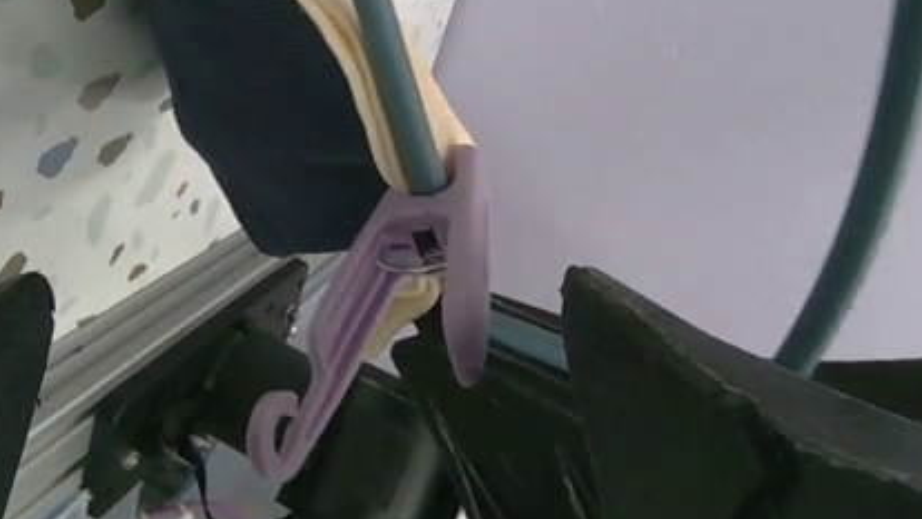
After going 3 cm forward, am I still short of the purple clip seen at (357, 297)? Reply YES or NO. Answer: NO
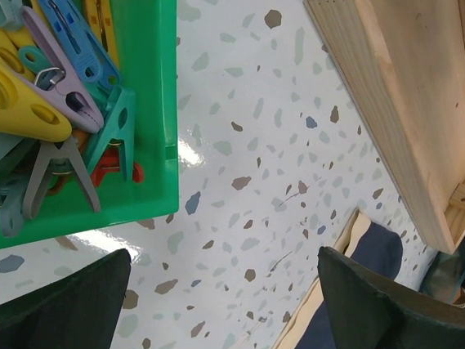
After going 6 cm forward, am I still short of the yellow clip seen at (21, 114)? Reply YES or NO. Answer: NO
